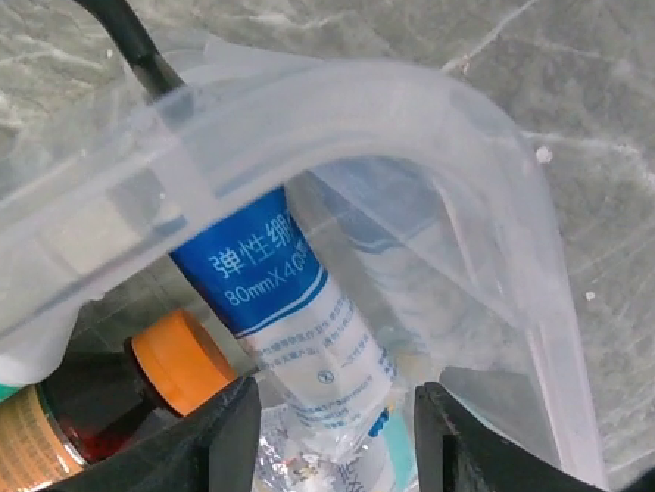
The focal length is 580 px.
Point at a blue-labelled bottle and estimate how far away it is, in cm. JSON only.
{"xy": [252, 264], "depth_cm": 14.7}
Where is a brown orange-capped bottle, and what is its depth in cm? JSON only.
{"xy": [105, 402], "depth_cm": 15.1}
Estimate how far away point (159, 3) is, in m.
0.143
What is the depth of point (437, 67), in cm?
17.9
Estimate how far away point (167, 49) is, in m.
0.149
